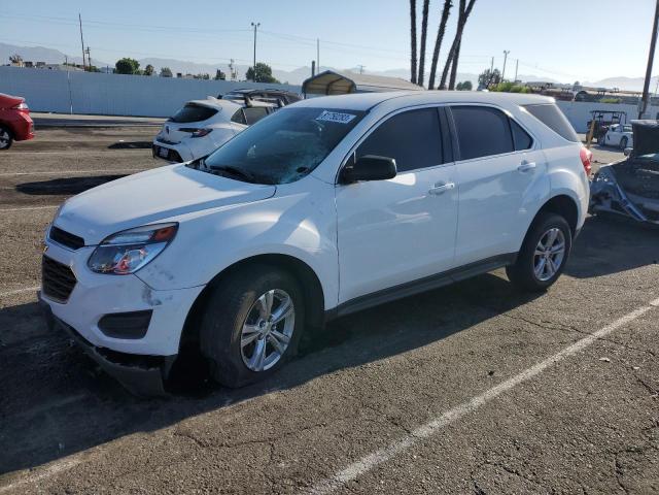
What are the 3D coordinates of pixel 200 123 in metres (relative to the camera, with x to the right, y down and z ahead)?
(-2.41, -2.31, 10.27)

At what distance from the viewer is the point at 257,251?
3387mm

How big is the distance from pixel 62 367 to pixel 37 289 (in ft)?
5.22

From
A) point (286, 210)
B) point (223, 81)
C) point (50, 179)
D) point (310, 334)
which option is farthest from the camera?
point (223, 81)

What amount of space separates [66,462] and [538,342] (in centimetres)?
349

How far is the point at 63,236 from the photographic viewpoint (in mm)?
3479

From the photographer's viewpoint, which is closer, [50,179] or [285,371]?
[285,371]

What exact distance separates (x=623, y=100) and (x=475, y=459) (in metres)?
62.4

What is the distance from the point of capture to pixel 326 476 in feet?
9.29

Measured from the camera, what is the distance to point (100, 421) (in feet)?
10.5

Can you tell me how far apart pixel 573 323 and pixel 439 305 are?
1177 mm

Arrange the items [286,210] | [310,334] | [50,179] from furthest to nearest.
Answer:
[50,179] > [310,334] > [286,210]

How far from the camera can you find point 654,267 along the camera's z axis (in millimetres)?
6797

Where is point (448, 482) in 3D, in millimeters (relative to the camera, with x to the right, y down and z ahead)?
(612, 1205, 2830)

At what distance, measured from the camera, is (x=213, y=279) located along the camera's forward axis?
11.1ft

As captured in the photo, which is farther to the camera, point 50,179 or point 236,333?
point 50,179

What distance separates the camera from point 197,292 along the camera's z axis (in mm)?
3203

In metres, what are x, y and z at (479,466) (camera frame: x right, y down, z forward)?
(0.81, 1.18, 2.96)

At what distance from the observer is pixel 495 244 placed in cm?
491

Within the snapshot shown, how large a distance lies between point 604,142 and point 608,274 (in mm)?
23822

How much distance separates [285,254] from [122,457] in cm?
147

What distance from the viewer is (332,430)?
3.22m

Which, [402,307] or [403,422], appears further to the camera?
[402,307]
